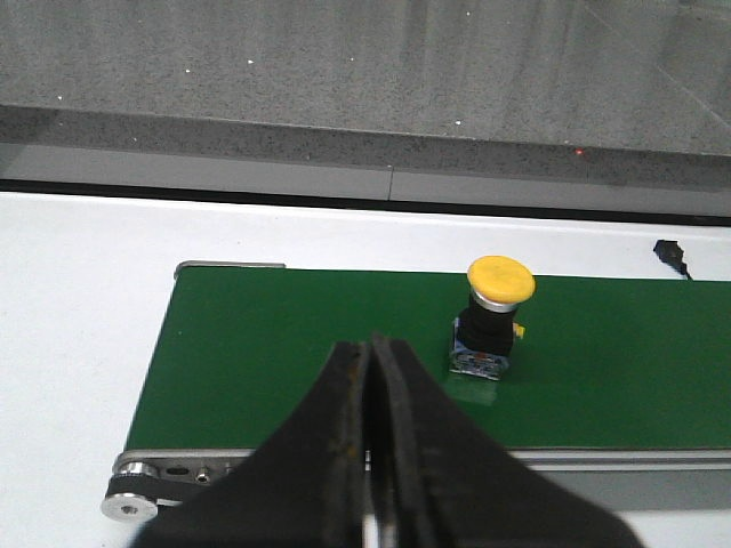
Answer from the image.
**Horizontal direction for moving the yellow button to the small black connector? (left/right)**
right

**Suppose the fingers open to 0.02 meters. Is the yellow button too wide to slip between them? Answer yes or no.**
yes

**In camera depth, does carrying the small black connector to the yellow button take it farther from the lens or closer to the lens?**
closer

